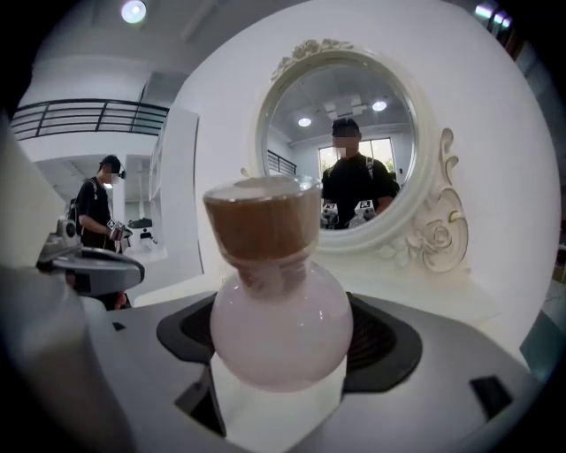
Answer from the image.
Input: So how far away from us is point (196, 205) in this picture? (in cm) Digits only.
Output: 87.5
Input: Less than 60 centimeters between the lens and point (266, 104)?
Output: Yes
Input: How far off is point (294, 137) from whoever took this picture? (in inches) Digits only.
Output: 156.3
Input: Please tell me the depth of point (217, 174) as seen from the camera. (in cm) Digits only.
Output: 61.0
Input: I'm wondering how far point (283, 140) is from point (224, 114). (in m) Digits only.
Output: 4.064
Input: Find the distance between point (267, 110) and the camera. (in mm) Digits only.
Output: 382
